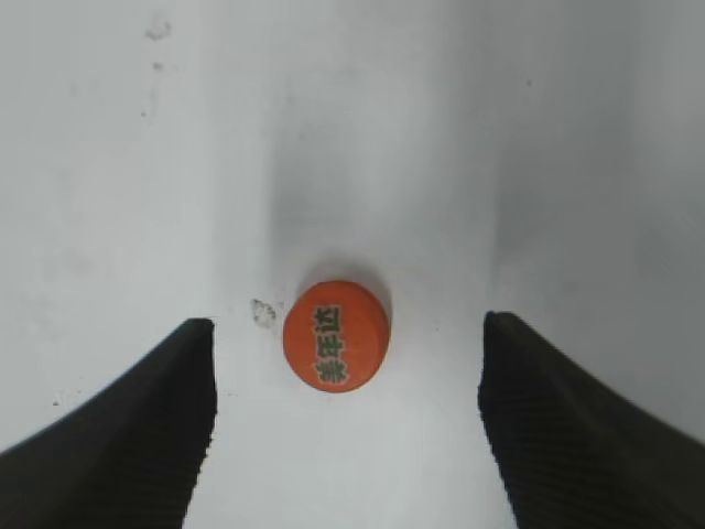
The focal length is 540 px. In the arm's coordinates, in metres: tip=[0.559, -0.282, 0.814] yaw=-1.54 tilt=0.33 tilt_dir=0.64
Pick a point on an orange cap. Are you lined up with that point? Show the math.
Orange cap: pixel (336, 327)
Going straight down, the gripper lands at: (363, 328)
Gap right in the picture ≈ -0.007 m
Gap up in the picture ≈ 0.000 m
Picture right, in the arm's axes = (cos(yaw), sin(yaw)) = (cos(-1.54), sin(-1.54)) = (0.031, -1.000)
Picture up, in the arm's axes = (-sin(yaw), cos(yaw)) = (1.000, 0.031)
Move = gap right × picture right + gap up × picture up = -0.007 × (0.031, -1.000) + 0.000 × (1.000, 0.031) = (0.000, 0.007) m
Target = tip + move = (0.559, -0.282) + (0.000, 0.007) = (0.559, -0.275) m
Length of the move = √(0.000² + 0.007²) = 0.007 m
Lined up (within 0.02 m)? 0.007 < 0.02, so yes
